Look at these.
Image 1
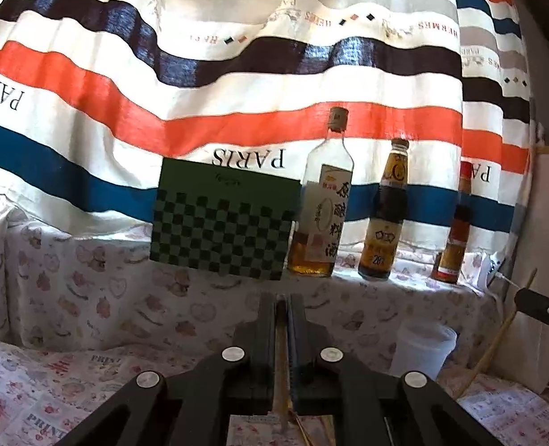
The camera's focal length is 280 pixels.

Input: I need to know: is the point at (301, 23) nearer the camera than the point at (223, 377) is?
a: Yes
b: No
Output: b
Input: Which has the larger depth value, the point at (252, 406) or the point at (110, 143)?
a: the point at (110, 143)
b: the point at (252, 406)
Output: a
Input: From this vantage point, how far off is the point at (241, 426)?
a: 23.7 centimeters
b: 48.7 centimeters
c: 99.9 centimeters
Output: a
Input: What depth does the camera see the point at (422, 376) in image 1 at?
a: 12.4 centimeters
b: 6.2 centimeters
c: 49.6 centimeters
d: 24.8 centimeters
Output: b
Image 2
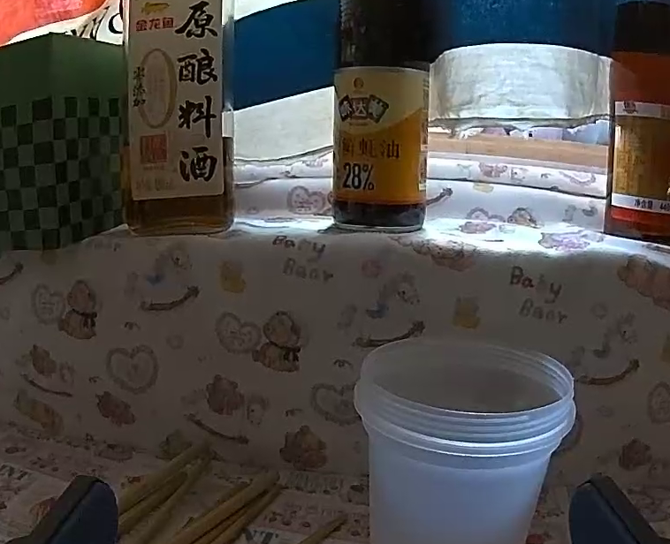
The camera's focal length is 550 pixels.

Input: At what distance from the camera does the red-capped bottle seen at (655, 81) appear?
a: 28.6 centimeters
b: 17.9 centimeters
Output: a
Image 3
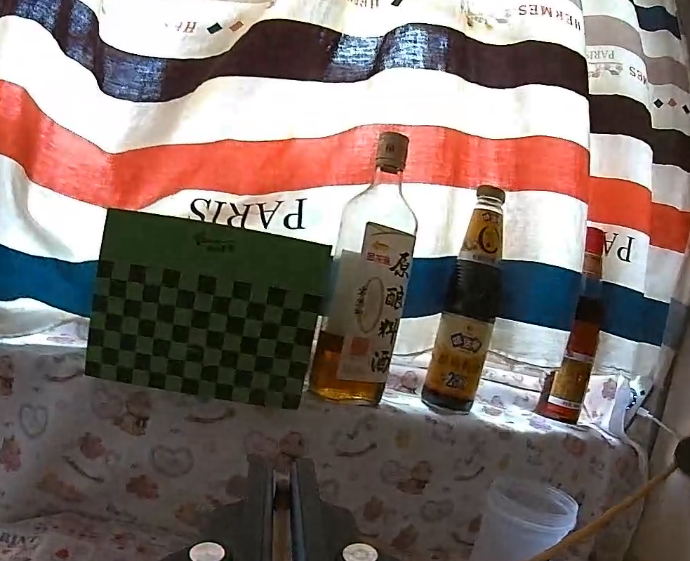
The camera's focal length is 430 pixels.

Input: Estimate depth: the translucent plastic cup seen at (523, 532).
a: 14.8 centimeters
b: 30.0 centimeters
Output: b
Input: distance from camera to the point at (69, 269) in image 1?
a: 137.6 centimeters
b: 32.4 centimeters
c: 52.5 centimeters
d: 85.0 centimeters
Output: b
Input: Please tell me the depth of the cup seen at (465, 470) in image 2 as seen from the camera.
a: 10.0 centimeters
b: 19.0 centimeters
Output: b
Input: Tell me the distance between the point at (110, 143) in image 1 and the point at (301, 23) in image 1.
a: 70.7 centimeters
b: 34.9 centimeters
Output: b
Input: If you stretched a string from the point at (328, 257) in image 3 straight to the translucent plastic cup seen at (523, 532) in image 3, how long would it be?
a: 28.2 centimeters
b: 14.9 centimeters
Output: a
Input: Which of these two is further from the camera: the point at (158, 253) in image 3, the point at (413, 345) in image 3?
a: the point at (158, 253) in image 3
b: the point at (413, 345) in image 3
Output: b
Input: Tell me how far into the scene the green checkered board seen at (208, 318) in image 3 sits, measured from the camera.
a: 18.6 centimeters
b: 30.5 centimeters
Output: b
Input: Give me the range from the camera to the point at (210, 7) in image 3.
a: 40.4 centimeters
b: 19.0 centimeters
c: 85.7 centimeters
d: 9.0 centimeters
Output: a
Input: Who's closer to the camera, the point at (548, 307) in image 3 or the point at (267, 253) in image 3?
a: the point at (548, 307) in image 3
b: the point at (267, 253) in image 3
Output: b
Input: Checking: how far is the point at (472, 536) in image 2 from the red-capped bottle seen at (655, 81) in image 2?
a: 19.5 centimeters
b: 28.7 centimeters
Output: b
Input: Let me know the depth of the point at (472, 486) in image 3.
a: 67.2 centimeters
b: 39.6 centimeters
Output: b
